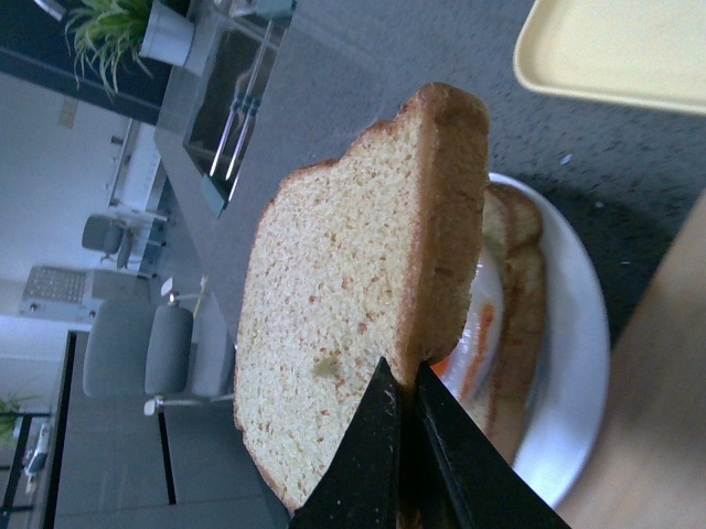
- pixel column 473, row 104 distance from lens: 9.8 centimetres.
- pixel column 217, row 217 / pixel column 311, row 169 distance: 67.7 centimetres.
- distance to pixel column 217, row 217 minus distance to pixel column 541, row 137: 56.1 centimetres.
